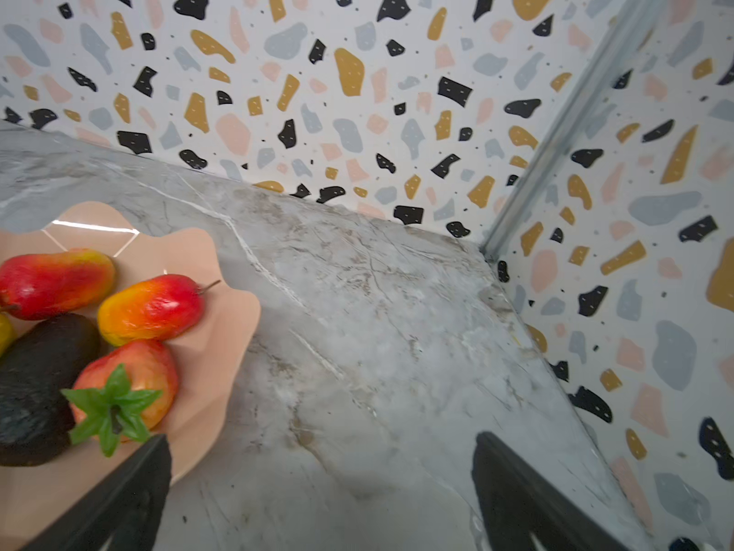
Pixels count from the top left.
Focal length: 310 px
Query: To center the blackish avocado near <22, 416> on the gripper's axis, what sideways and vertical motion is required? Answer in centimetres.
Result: Left 15.6 centimetres, down 4.9 centimetres.
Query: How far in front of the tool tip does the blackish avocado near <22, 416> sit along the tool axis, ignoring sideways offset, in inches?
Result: ~2.1 inches.
